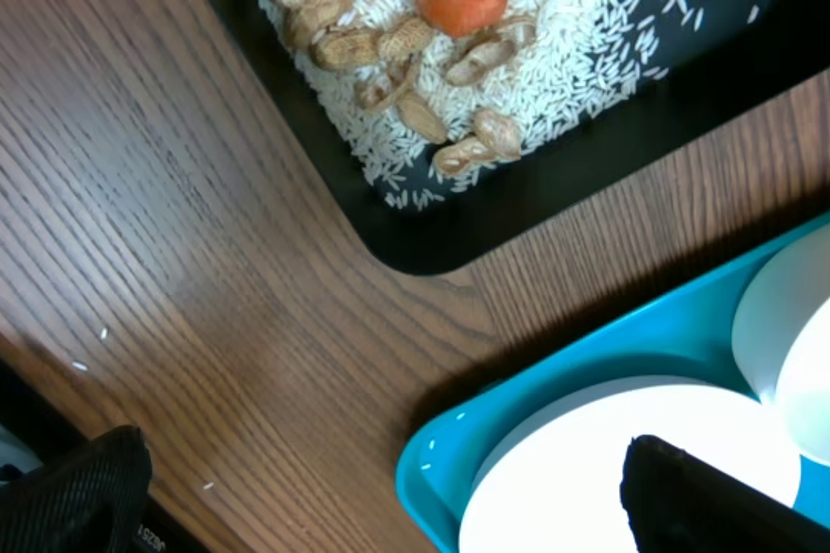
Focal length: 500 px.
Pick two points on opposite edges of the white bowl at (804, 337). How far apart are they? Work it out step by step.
Physical size ~ 9.6 cm
Edges: (804, 237), (804, 453)
Size in pixels = 453 - 237 = 216 px
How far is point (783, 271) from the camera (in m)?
0.213
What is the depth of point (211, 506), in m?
0.268
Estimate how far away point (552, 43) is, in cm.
17.3
